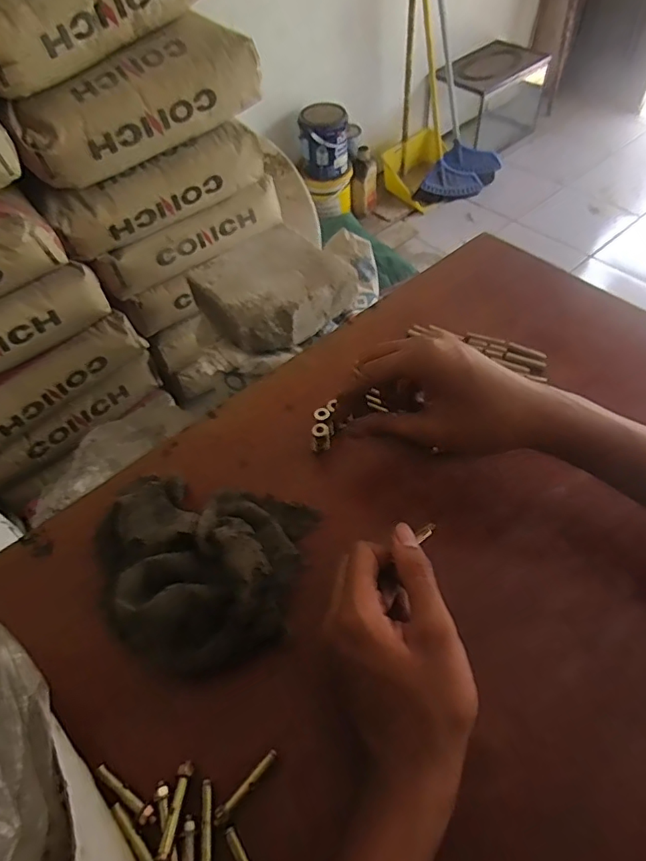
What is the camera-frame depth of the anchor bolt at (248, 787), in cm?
30.5
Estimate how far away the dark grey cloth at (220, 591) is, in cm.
36.9
